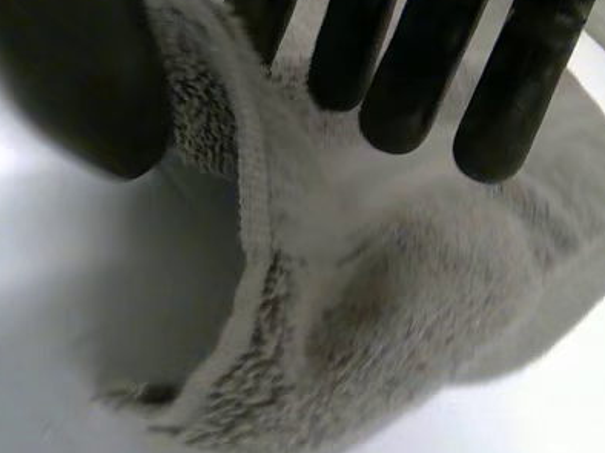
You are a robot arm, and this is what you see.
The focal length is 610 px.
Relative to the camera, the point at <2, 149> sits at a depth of 0.149 m.
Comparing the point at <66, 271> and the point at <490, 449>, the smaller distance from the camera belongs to the point at <66, 271>.
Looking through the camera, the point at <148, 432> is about 0.129 m away.
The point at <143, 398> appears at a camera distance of 0.133 m.
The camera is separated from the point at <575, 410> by 0.209 m.
